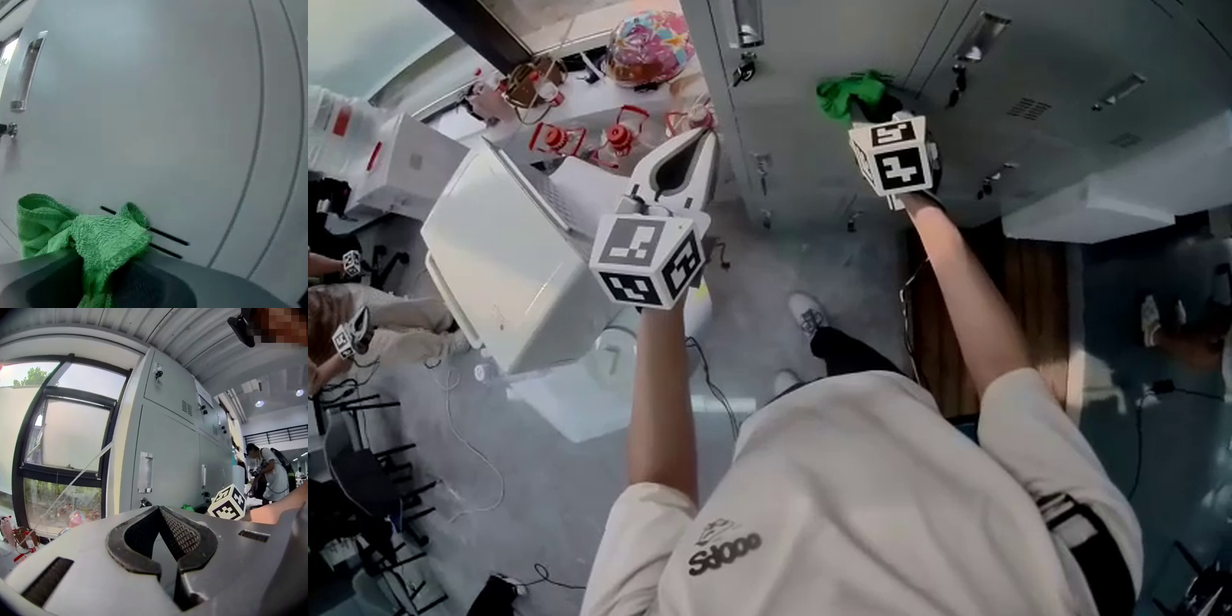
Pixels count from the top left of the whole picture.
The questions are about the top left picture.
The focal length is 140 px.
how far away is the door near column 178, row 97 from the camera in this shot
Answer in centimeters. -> About 9.1 centimeters.
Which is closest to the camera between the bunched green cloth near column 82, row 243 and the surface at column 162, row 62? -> The bunched green cloth near column 82, row 243, by the look of it.
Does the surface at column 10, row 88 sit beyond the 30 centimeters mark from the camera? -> no
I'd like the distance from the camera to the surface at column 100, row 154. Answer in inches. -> It's roughly 3.8 inches from the lens.
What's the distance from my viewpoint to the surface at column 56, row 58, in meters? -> 0.111 meters from the camera.
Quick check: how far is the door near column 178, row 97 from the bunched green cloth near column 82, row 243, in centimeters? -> Straight line: 10.8 centimeters.
